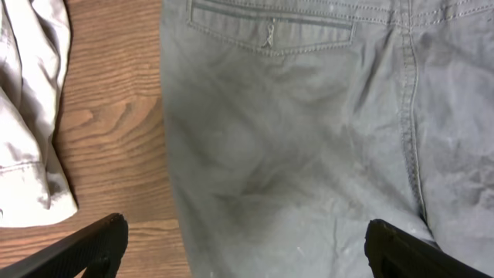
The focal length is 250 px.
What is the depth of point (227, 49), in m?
0.217
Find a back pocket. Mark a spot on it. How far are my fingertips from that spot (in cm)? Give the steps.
Where the fingertips would meet: pixel (245, 228), depth: about 9.5 cm
Back pocket: pixel (270, 32), depth: about 21.2 cm
Ahead = object depth - fingertip depth = 21.2 - 9.5 = 11.7 cm
Right of the fingertips: about 2.0 cm
Down from the fingertips: about -12.5 cm
Straight-line distance = sqrt(ahead^2 + right^2 + down^2) = sqrt(11.7^2 + 2.0^2 + (-12.5)^2) = 17.2 cm
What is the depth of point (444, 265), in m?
0.061
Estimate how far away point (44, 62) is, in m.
0.208
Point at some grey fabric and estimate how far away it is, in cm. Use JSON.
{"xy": [328, 95], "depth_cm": 22.2}
